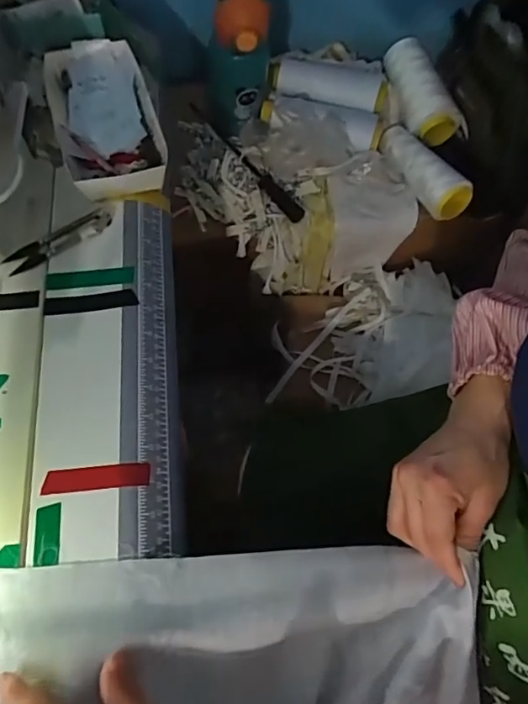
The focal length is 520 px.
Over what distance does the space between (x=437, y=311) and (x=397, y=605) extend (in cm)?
47.7

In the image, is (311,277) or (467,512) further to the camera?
(311,277)

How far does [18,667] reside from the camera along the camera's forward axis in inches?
12.69

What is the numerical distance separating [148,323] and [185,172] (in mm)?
401

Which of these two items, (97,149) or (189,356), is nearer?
(97,149)

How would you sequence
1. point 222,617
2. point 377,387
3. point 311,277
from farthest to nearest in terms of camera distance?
1. point 311,277
2. point 377,387
3. point 222,617

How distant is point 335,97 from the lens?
2.720 feet

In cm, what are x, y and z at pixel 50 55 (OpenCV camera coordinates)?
(-23.1, -32.1, 56.1)

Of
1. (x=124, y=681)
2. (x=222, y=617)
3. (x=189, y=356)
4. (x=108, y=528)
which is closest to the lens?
(x=124, y=681)

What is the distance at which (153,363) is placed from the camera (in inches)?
17.40

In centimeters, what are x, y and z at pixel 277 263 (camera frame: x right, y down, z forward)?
(1.9, -12.7, 74.1)

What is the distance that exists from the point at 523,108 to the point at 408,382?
38.4cm

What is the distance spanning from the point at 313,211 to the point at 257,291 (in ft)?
0.476

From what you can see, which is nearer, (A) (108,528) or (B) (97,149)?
(A) (108,528)

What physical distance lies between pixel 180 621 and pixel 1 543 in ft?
0.455

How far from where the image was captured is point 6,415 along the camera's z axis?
1.343 feet

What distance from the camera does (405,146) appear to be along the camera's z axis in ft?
2.478

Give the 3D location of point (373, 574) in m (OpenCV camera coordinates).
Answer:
(0.081, 0.164, 0.382)

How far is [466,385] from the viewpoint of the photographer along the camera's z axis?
428 millimetres

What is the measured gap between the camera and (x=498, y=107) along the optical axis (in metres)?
0.692

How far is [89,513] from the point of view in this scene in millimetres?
463

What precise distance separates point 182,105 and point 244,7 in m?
0.209

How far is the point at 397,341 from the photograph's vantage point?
753 millimetres
